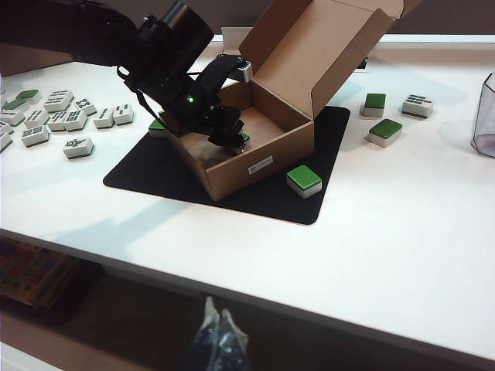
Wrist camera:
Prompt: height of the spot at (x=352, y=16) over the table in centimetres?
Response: 15.7 cm

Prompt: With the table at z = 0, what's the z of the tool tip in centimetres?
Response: 27.6 cm

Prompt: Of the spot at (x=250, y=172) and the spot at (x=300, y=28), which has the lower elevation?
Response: The spot at (x=250, y=172)

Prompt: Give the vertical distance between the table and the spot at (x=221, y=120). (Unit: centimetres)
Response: 10.2 cm

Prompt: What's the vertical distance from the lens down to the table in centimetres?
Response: 36.7 cm

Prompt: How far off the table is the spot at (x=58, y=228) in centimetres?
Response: 0.0 cm

